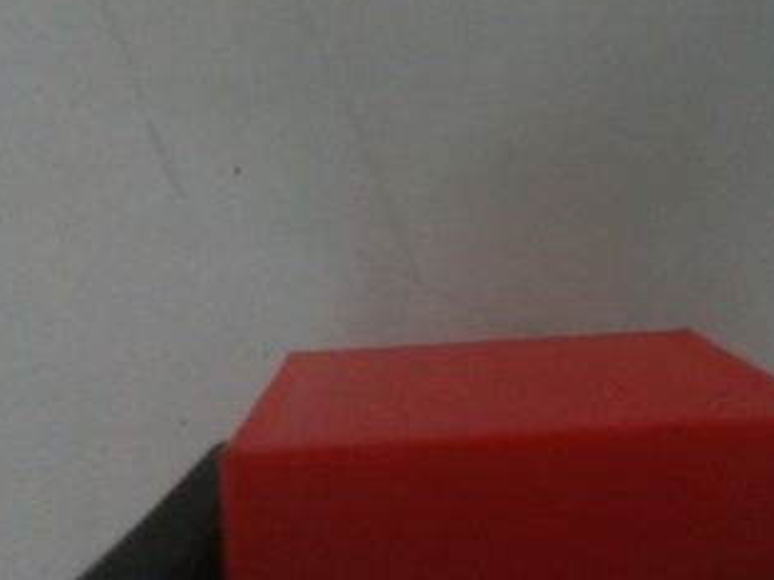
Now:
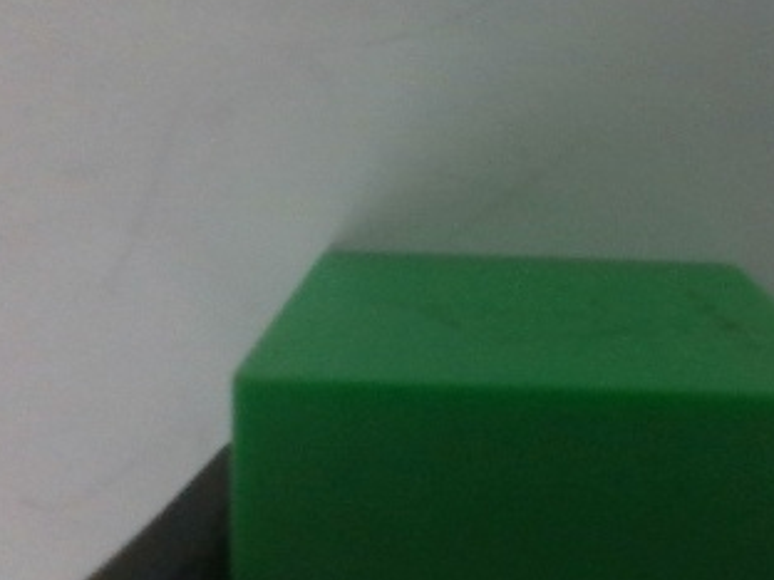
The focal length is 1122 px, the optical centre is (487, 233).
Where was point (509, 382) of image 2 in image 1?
moved
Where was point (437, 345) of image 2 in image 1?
moved
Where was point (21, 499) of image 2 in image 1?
out of view
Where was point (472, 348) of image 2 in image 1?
moved
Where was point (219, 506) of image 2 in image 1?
on the gripper
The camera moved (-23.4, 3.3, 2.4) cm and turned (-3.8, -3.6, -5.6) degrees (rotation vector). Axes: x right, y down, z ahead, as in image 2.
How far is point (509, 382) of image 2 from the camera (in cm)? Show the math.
Same point in image 1: it moved, so can't triangulate
Depth by eye: about 9.5 cm
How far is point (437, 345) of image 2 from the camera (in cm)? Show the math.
Same point in image 1: it moved, so can't triangulate
Depth by eye: about 10.5 cm
